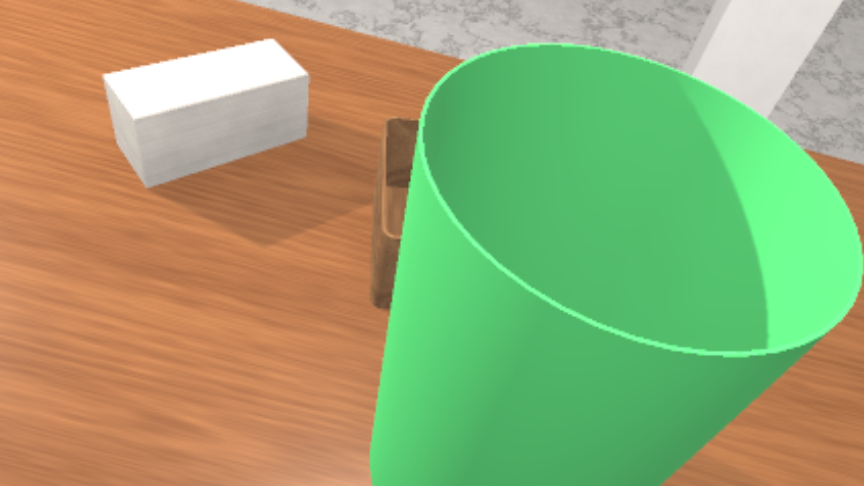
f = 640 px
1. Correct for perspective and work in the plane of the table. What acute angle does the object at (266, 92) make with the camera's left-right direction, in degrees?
39
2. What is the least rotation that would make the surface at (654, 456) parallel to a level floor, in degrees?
88
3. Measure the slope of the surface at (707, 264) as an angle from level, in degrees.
88
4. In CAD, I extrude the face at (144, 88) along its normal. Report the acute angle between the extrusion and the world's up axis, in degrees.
0
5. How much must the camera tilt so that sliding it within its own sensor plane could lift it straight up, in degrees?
47
